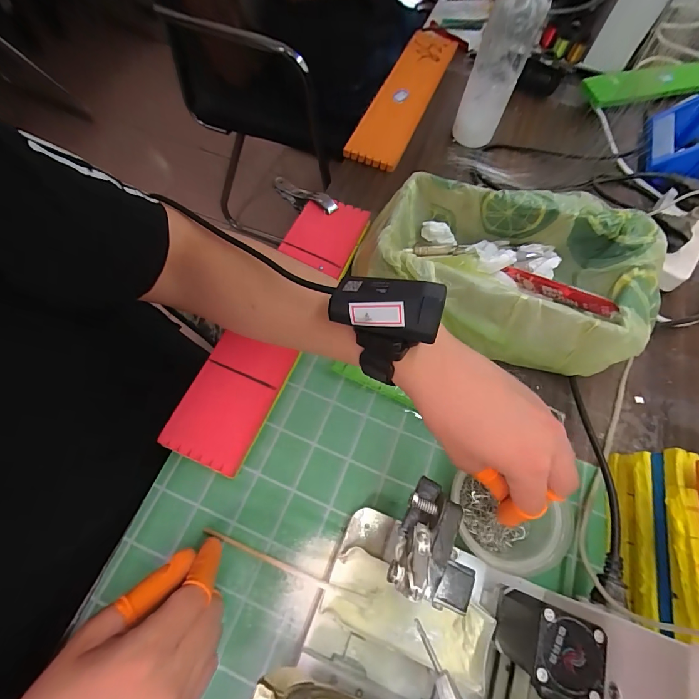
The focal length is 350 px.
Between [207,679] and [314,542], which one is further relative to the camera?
[314,542]

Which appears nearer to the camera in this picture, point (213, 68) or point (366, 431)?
point (366, 431)

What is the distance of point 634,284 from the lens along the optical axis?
327 mm

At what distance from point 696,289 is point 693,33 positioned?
575 mm

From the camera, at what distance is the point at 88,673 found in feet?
0.661

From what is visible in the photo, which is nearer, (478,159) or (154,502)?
(154,502)

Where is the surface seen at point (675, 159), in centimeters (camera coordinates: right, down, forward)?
(45.2, -26.4, 49.1)

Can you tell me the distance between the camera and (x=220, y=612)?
266mm

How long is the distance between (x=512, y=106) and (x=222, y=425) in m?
0.647

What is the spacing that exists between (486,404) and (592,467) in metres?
0.230

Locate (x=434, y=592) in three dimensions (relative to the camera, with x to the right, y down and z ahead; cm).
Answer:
(5.1, 14.5, 21.0)

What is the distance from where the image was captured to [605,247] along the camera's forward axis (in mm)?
366

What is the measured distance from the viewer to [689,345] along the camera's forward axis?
42.9cm

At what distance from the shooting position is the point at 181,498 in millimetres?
336

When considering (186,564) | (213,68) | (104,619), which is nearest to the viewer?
(104,619)

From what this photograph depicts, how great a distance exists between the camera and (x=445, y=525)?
216 millimetres

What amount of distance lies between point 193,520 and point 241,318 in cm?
19.5

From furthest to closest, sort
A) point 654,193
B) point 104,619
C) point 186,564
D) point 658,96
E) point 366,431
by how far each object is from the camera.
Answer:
point 658,96 > point 654,193 > point 366,431 > point 186,564 > point 104,619

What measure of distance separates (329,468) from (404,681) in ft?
0.561

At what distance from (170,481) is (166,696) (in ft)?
0.553

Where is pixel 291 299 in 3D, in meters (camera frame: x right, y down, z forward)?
(-0.044, -0.038, 0.269)

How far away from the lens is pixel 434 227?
15.99 inches

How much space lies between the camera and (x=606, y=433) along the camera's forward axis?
0.384 m
